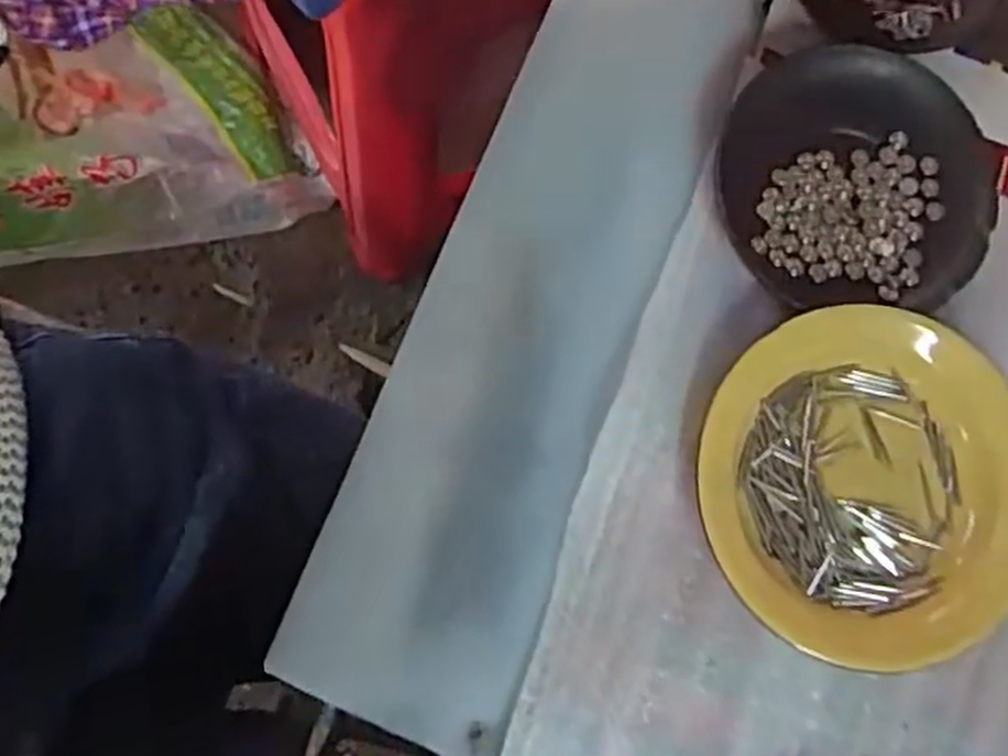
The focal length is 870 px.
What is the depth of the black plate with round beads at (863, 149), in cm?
36.3
